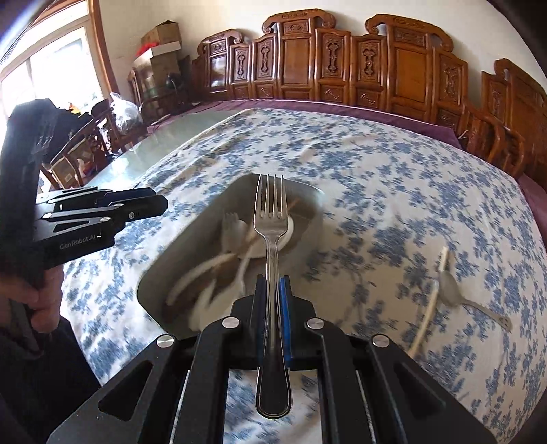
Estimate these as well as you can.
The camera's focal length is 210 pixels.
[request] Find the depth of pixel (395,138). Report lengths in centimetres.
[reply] 42 cm
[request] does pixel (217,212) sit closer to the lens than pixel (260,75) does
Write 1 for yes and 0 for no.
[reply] 1
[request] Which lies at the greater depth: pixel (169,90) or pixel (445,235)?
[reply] pixel (169,90)
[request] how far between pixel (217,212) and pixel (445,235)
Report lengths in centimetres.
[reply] 32 cm
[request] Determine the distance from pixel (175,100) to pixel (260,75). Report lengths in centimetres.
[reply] 80 cm
